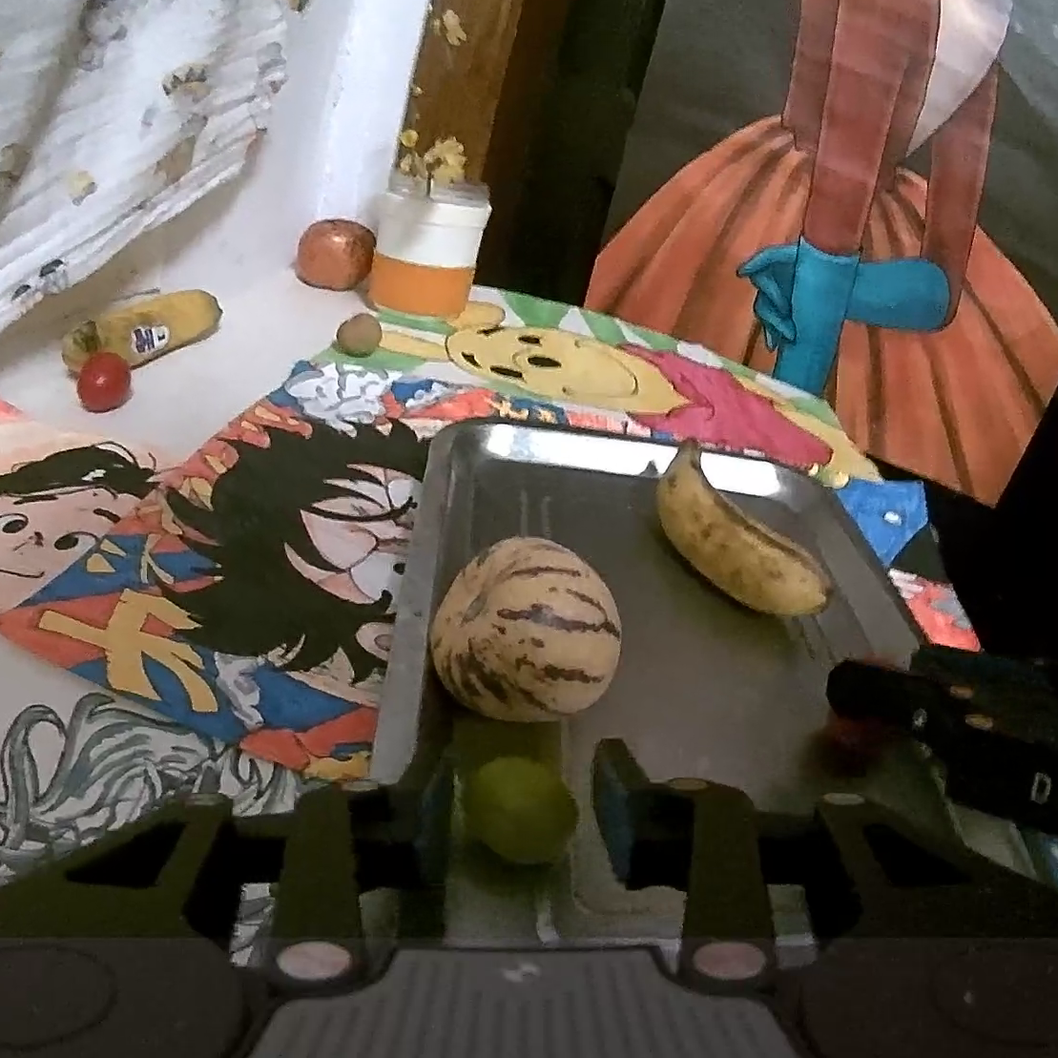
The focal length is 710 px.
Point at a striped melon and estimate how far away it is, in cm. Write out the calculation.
Position in the image: (526, 626)
Endpoints: (431, 629), (621, 629)
Size in pixels = 621 − 431 = 190 px
Real size ≈ 5.2 cm
Distance = focal length × real size ÷ size in pixels = 710 × 5.2 ÷ 190 = 19.4 cm
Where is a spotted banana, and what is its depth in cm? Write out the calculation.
Position in the image: (739, 549)
Endpoints: (703, 578), (759, 520)
Size in pixels = √((759 − 703)² + (578 − 520)²) = 81 px
Real size ≈ 3.2 cm
Distance = focal length × real size ÷ size in pixels = 710 × 3.2 ÷ 81 = 28.0 cm
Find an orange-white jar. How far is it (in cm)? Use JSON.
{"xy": [432, 252], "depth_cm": 46.9}
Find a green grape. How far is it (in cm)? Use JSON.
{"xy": [520, 811], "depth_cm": 14.9}
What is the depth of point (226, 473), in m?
0.276
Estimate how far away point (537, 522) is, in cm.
29.6
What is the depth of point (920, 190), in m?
0.605
